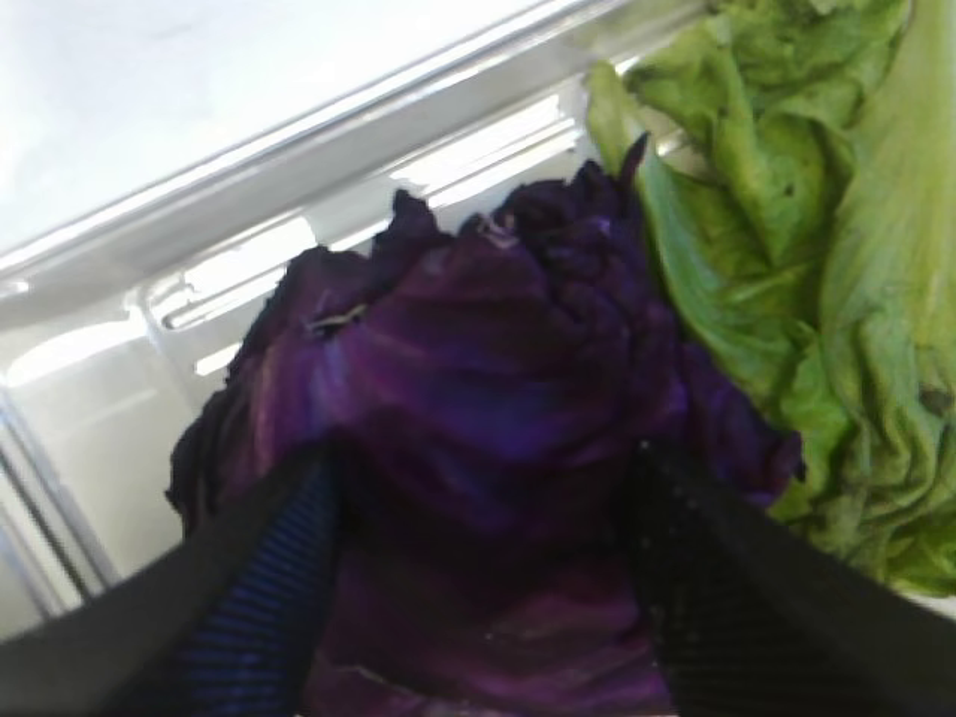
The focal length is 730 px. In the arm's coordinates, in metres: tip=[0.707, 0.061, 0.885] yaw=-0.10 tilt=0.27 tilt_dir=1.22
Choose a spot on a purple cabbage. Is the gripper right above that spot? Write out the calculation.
Purple cabbage: at (486, 366)
Going straight down, the gripper lands at: (485, 492)
Offset right in the image: about -0.001 m
Offset up in the image: about 0.023 m
Image right, in the arm's axes = (cos(yaw), sin(yaw)) = (cos(-0.10), sin(-0.10)) = (0.995, -0.100)
Image up, in the arm's axes = (-sin(yaw), cos(yaw)) = (0.100, 0.995)
Move = offset right * image right + offset up * image up = -0.001 * (0.995, -0.100) + 0.023 * (0.100, 0.995) = (0.001, 0.023) m
New position = tip + move = (0.707, 0.061) + (0.001, 0.023) = (0.708, 0.084) m
Distance to move = sqrt(0.001^2 + 0.023^2) = 0.023 m
Lined up (within 0.02 m)? 0.023 >= 0.02, so no
